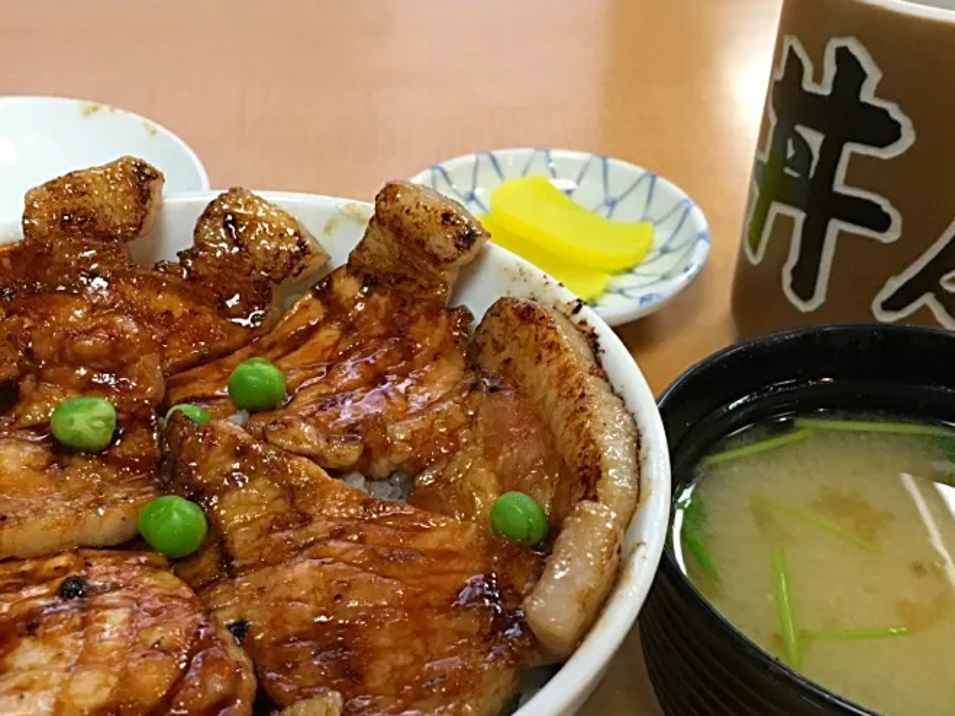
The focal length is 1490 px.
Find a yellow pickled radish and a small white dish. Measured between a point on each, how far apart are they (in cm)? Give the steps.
Yellow pickled radish: at (567, 226), depth ≈ 43.7 cm
Small white dish: at (606, 202), depth ≈ 46.5 cm
Difference across the image ≈ 1.9 cm
Depth difference = 46.5 - 43.7 = 2.8 cm
Distance = sqrt(difference across the image^2 + depth difference^2) = sqrt(1.9^2 + 2.8^2) = 3.4 cm
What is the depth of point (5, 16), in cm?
59.0
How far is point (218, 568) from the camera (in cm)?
28.6
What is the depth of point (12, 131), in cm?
48.4
